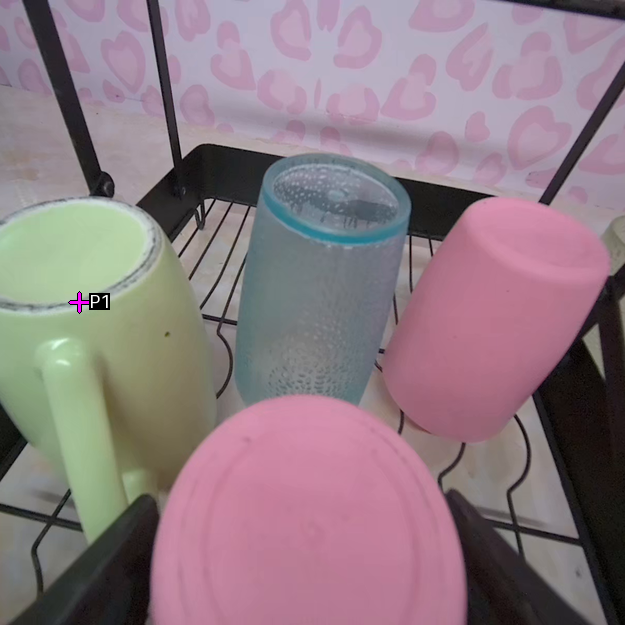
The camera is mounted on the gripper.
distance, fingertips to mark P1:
8.0 cm
